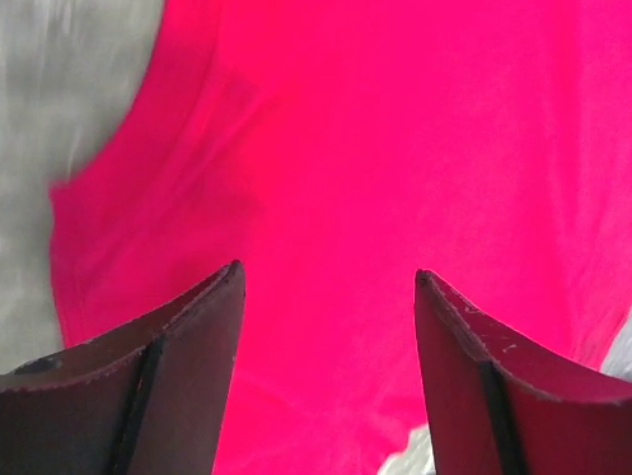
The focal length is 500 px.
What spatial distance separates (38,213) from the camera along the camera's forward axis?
17.8 cm

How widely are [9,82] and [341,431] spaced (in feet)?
0.907

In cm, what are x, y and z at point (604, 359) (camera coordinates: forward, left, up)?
(63.5, -38.1, -16.1)

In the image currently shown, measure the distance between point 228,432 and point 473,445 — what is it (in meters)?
0.217

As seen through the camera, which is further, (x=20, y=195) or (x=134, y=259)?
(x=134, y=259)

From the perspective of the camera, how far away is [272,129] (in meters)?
0.211

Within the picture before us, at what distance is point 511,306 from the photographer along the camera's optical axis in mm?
417

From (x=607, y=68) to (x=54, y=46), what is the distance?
1.167 feet

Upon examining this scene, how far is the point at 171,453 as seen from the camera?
0.095m

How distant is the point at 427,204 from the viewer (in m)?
0.291

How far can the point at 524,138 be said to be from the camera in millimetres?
321

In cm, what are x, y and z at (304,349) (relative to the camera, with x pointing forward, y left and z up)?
(28.1, 0.6, -6.2)

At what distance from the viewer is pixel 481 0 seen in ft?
0.813

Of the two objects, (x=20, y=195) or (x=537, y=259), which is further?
(x=537, y=259)

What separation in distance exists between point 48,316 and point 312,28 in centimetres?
15.2

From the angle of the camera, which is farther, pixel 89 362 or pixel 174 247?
pixel 174 247

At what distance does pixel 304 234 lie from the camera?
248 millimetres

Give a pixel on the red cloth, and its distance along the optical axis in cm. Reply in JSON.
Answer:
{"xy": [452, 101], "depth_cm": 26.6}
